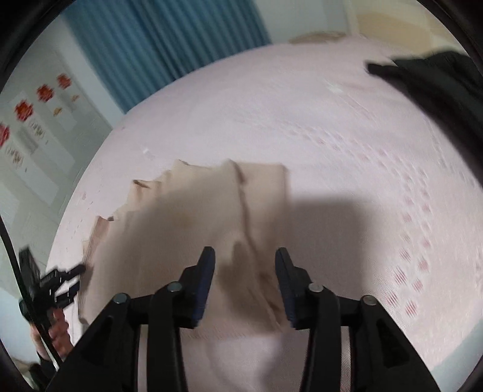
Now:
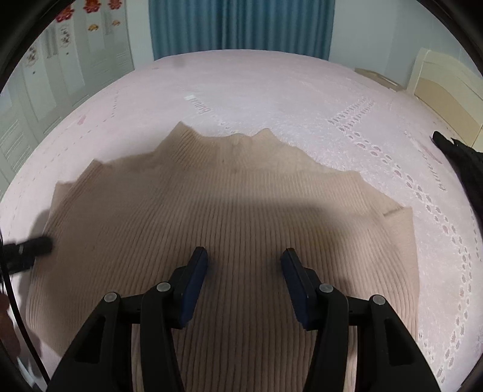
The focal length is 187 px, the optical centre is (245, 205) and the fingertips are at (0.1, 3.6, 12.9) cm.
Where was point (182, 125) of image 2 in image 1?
[132, 182]
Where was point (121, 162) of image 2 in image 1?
[116, 214]
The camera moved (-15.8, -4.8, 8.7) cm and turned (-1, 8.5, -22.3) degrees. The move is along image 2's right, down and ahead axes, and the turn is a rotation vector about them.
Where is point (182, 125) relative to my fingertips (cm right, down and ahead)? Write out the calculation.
Match in image 1: (132, 182)
Lens distortion: too large to triangulate
Estimated depth ≈ 19.8 cm
Right of the camera ≈ -7.4 cm
Down from the camera ≈ -9.4 cm
From the fingertips = (right, down, depth) − fingertips = (-7.4, -9.4, 19.8) − (0.1, 3.6, 12.9) = (-7.5, -13.0, 6.9) cm
Is that point where the fingertips would close? no
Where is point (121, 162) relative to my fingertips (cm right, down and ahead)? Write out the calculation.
Match in image 1: (116, 214)
Lens distortion: too large to triangulate
Estimated depth ≈ 18.6 cm
Right of the camera ≈ -14.9 cm
Down from the camera ≈ -5.2 cm
From the fingertips = (right, down, depth) − fingertips = (-14.9, -5.2, 18.6) − (0.1, 3.6, 12.9) = (-15.0, -8.8, 5.7) cm
Is that point where the fingertips would close? no
